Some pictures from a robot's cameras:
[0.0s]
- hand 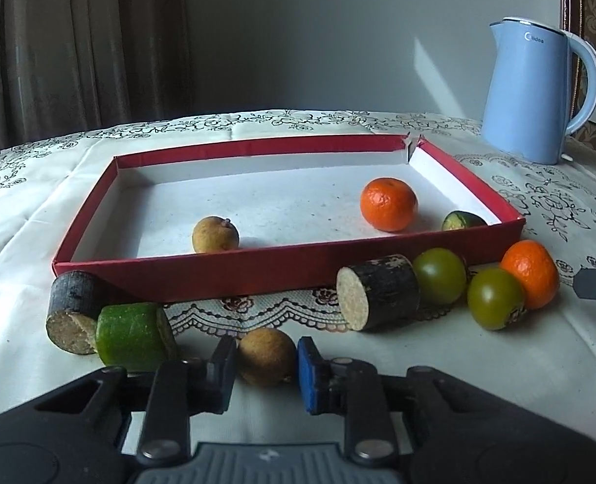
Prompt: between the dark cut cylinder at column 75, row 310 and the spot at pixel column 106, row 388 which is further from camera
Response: The dark cut cylinder at column 75, row 310

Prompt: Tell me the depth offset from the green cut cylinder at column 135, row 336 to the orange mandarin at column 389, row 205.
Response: About 11.5 cm

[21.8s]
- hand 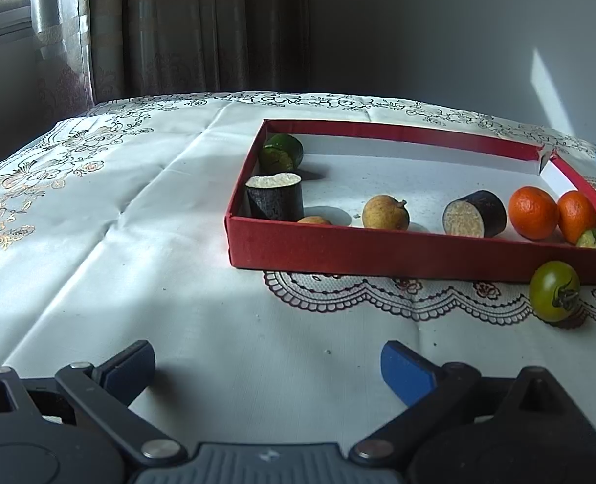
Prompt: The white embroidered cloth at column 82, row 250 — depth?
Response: About 21.6 cm

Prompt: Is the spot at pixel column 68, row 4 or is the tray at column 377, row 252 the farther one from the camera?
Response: The spot at pixel column 68, row 4

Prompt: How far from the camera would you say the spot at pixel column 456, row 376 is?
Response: About 8.8 cm

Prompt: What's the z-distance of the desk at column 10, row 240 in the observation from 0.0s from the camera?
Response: About 24.7 cm

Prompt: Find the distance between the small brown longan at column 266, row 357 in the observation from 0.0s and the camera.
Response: About 13.9 cm

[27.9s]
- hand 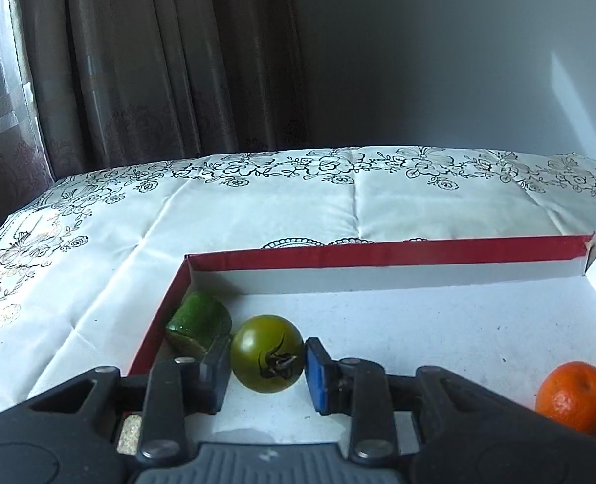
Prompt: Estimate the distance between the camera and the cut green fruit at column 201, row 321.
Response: About 19.4 cm

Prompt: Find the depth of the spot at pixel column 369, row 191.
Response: About 37.5 cm

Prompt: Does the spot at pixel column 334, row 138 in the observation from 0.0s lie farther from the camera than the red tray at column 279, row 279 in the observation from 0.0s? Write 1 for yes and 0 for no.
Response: 1

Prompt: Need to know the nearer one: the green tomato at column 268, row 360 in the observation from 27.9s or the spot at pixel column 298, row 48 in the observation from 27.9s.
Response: The green tomato at column 268, row 360 in the observation from 27.9s

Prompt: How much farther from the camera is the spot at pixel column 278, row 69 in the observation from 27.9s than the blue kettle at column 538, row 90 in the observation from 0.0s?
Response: 64.4 cm

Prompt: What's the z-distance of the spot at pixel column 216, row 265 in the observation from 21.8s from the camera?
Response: About 20.8 cm

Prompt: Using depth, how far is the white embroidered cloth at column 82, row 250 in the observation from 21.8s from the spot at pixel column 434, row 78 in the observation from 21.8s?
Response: About 115.7 cm

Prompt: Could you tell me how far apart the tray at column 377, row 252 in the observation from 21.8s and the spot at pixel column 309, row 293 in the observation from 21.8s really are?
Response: About 4.3 cm

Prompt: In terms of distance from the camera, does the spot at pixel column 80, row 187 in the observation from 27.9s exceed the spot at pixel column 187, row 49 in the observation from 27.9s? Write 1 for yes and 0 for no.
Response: 0

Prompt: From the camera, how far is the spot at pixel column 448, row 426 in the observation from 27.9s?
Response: About 6.6 cm

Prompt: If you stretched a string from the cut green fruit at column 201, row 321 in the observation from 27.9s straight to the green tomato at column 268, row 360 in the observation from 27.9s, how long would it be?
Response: About 6.8 cm

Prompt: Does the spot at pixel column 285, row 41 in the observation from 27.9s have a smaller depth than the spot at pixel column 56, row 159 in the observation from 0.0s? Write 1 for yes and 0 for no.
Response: 0

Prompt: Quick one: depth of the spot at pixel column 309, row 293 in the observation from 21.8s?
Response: About 19.5 cm

